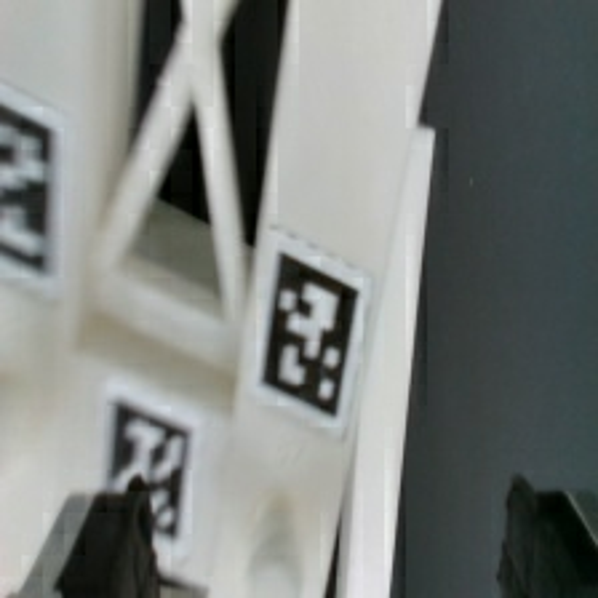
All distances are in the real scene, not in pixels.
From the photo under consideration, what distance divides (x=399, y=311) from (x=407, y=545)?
0.09 metres

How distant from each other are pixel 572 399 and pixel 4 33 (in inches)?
9.76

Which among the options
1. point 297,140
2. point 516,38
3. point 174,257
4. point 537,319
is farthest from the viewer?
point 537,319

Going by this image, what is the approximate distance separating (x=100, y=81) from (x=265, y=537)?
0.249ft

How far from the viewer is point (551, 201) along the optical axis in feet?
0.65

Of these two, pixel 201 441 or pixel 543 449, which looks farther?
pixel 543 449

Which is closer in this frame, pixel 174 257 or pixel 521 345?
pixel 174 257

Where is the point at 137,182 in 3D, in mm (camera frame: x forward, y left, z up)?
(108, 42, 16)

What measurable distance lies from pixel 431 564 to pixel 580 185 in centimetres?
13.3

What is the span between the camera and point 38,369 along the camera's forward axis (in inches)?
4.23

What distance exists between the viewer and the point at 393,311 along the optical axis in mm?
177

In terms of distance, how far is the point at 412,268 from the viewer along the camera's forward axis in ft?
0.57

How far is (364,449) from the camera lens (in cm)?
18.9

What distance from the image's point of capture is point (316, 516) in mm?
117

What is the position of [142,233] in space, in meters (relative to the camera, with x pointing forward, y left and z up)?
(0.128, 0.049, 0.010)

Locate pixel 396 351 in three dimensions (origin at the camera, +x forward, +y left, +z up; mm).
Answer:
(180, -40, -14)

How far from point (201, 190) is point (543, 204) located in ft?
0.53

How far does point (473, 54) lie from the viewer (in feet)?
0.61

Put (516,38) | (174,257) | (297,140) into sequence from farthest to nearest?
(516,38) → (174,257) → (297,140)

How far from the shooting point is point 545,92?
190mm

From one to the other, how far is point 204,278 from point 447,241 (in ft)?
0.41

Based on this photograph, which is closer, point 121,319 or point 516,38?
point 121,319

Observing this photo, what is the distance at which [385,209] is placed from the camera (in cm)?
10.3
